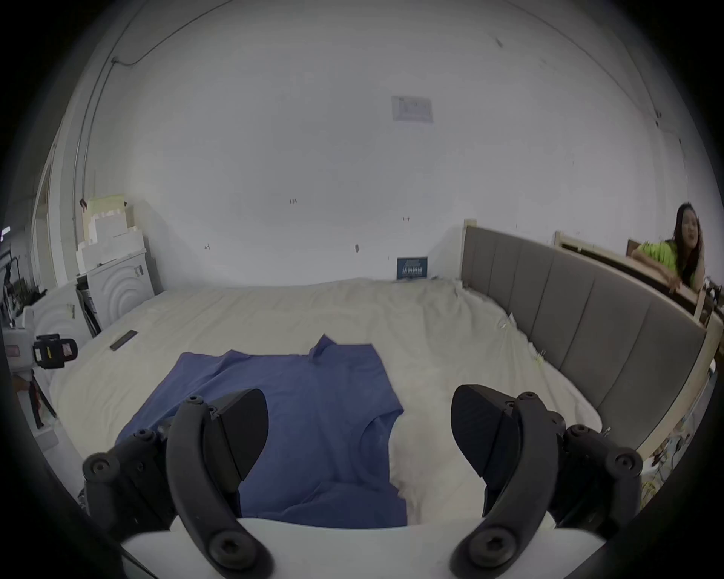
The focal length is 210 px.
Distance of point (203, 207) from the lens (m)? Its depth is about 1.064 meters.
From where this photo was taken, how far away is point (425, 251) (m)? The depth is 1.184 meters.
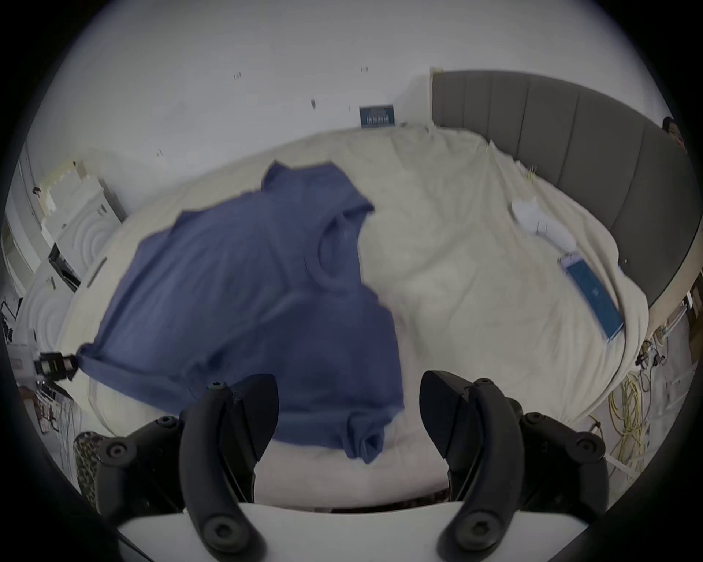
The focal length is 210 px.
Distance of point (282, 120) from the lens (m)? Its depth is about 0.817 meters.
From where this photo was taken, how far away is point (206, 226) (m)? The depth is 0.383 meters.
